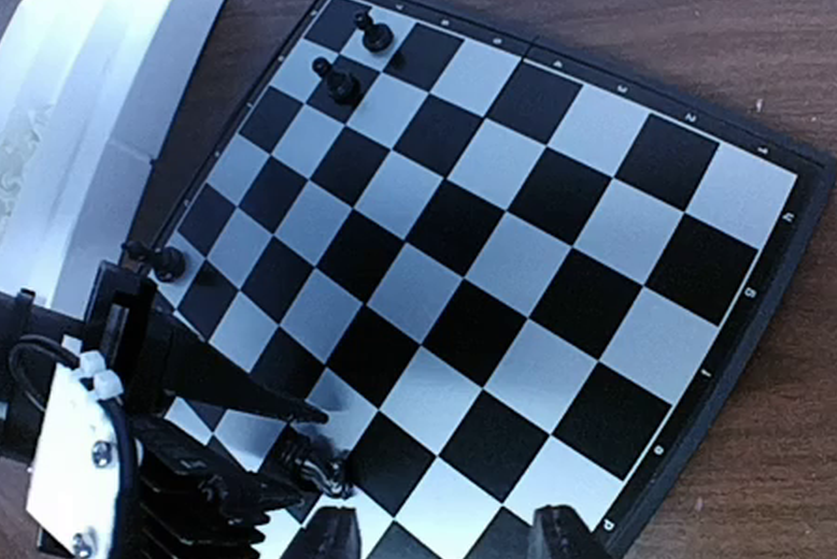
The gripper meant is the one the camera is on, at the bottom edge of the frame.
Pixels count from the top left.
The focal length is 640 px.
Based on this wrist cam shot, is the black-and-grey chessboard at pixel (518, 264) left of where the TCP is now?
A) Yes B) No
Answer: B
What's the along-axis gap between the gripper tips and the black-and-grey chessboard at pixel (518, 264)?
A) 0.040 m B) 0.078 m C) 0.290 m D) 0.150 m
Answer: D
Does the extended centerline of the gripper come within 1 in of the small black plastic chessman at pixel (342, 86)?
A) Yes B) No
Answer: B
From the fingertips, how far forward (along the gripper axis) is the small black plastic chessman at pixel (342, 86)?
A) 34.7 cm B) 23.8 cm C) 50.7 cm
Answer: B
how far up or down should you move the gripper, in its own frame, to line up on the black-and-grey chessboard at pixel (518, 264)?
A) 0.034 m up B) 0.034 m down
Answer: B
